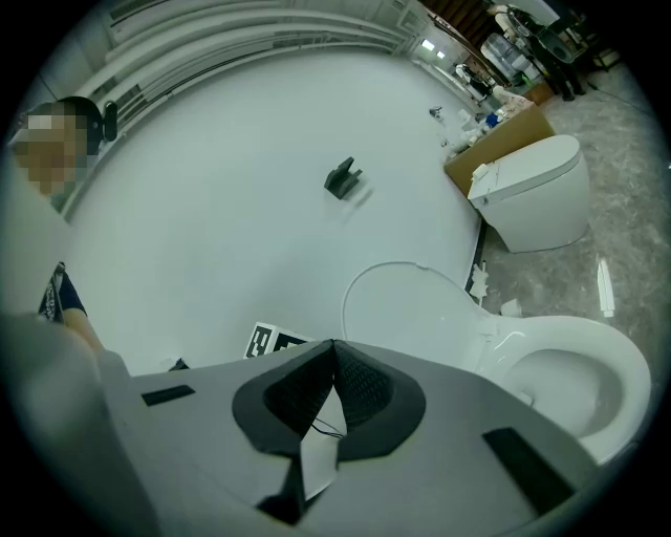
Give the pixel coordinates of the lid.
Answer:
[405,308]

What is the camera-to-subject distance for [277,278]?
578 mm

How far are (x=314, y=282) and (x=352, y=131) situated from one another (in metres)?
0.893

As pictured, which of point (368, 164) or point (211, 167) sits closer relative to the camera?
point (211, 167)

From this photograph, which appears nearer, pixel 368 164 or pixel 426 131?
pixel 368 164

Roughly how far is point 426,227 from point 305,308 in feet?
2.529

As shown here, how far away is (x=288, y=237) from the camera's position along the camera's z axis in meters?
0.607

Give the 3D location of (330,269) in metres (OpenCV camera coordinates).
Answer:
(-0.016, 0.013, 0.637)

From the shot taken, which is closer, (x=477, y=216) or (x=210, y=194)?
(x=210, y=194)

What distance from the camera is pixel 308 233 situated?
2.069 ft

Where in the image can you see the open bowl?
[570,367]

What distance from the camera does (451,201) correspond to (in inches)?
36.23

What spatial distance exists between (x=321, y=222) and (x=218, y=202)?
1.453 feet

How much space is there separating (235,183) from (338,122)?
69.5cm

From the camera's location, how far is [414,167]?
85.8cm

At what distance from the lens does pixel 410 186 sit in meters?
0.820

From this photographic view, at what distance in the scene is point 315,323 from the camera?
593 millimetres

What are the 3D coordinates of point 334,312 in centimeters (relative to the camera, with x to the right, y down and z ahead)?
(0.1, 18.6, 61.9)

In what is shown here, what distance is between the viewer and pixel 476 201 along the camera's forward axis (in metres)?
0.664
